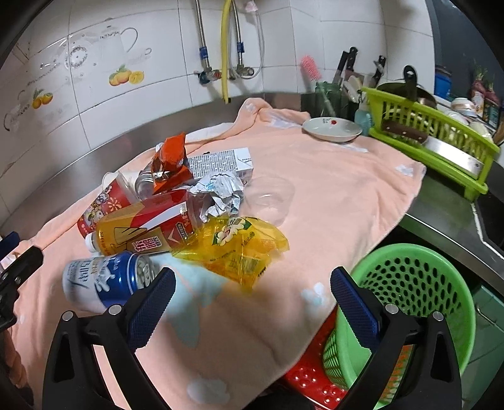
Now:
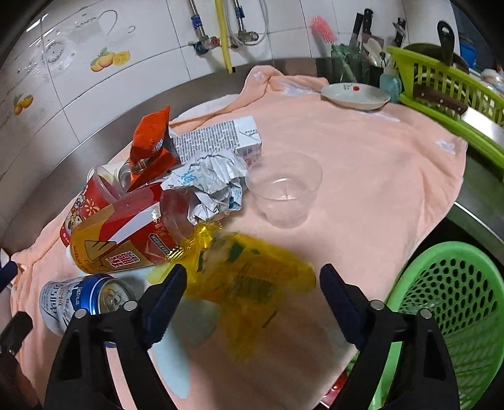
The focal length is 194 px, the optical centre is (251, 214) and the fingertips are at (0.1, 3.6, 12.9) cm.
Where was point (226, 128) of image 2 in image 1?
[228, 155]
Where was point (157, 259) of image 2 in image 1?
[176, 244]
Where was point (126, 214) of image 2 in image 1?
[157, 209]
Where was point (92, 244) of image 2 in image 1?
[122, 230]
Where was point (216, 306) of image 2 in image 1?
[220, 275]
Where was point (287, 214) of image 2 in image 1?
[269, 218]
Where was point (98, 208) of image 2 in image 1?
[120, 206]
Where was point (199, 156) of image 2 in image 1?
[213, 174]
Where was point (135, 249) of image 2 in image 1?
[161, 235]
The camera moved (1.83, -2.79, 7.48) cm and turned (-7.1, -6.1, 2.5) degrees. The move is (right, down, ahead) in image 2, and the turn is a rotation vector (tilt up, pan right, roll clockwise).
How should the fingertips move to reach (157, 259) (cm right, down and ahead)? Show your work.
In image 1: (176, 244)
Lens distortion: too large to triangulate
Depth by eye ≈ 15.5 cm
Right of the camera ≈ -8.3 cm
Down from the camera ≈ 4.0 cm
Offset = (right, down, depth) − fingertips = (-8.3, 4.0, 15.5) − (0.1, 3.6, 12.9) = (-8.4, 0.4, 2.6) cm
Between the fingers? no
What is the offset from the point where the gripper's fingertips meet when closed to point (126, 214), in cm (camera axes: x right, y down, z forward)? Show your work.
In image 1: (157, 209)
Lens distortion: too large to triangulate
Depth by eye ≈ 13.6 cm
Right of the camera ≈ -10.3 cm
Down from the camera ≈ 0.0 cm
Offset = (right, down, depth) − fingertips = (-10.3, 0.0, 13.6) − (0.1, 3.6, 12.9) = (-10.4, -3.6, 0.7) cm
Between the fingers? no
